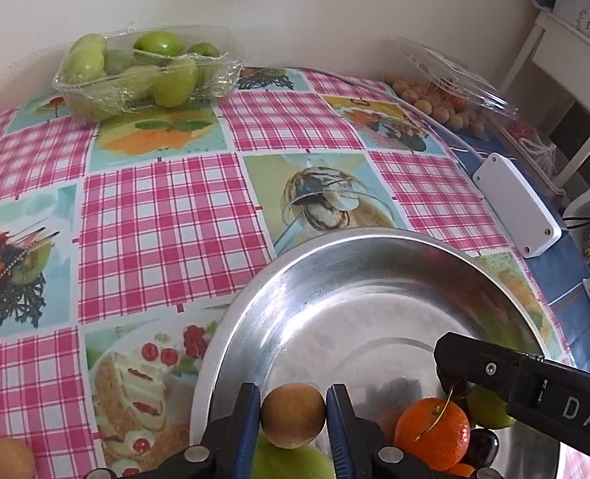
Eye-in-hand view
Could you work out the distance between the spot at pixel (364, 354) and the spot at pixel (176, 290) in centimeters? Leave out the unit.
11.6
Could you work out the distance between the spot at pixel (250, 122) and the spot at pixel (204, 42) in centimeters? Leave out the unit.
14.6
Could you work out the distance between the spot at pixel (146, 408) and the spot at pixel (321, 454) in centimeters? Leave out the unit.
8.9
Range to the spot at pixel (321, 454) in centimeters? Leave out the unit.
11.5
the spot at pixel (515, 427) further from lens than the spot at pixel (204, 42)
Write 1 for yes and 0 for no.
0
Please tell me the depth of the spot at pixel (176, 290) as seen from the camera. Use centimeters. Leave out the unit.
17.8
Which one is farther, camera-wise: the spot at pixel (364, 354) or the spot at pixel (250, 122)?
spot at pixel (250, 122)
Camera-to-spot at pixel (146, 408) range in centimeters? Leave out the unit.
13.4
